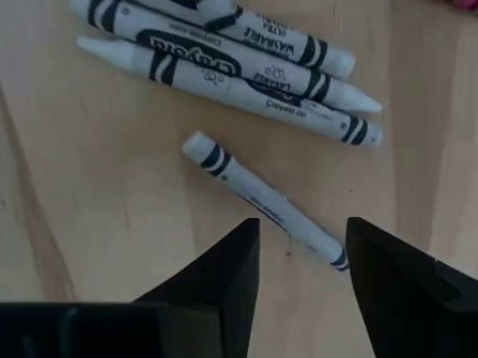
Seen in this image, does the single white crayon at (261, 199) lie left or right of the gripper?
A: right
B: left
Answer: B
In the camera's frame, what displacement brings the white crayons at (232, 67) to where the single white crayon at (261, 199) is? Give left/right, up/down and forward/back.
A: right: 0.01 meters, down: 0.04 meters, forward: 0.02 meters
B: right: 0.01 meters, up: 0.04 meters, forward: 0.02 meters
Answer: A
